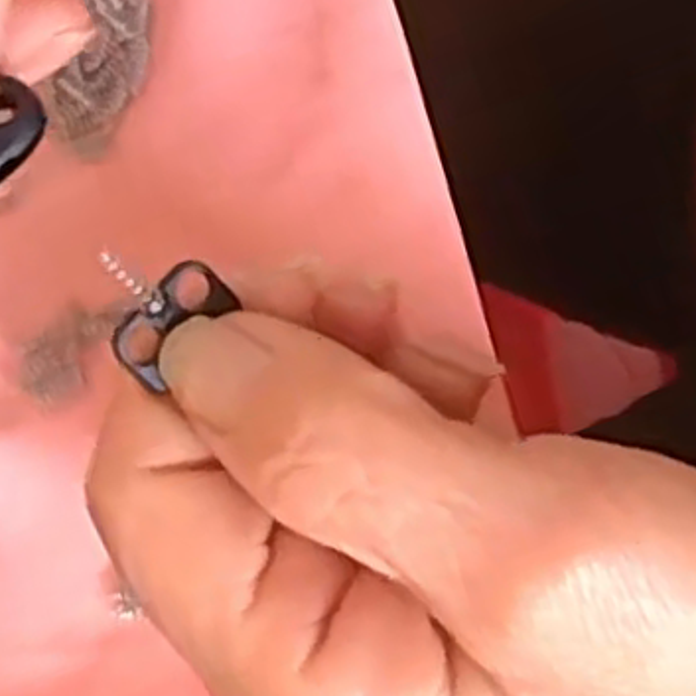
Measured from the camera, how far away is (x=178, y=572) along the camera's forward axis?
0.164 meters

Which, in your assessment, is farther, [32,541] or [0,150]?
[32,541]

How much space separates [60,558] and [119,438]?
7.6 cm

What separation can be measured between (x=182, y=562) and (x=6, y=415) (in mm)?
89

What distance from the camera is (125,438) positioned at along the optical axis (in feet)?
0.550

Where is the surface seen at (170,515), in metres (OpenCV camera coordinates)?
(-0.023, 0.022, 0.163)

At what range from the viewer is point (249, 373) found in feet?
0.528

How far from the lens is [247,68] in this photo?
9.82 inches

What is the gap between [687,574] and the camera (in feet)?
0.503

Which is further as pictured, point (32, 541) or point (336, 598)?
point (32, 541)

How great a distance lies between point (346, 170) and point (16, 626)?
0.352ft

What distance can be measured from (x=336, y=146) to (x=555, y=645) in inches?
4.88

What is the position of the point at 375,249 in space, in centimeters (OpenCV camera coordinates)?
(0.5, -1.9, 23.9)

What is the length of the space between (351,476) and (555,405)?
443 mm

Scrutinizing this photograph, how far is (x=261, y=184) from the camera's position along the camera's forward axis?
0.244m

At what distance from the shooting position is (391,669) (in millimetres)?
158

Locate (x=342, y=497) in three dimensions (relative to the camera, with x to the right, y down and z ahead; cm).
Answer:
(-0.1, 1.8, 15.1)

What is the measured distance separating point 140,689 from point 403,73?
0.421 ft

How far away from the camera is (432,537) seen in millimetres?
149

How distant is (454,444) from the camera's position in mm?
150
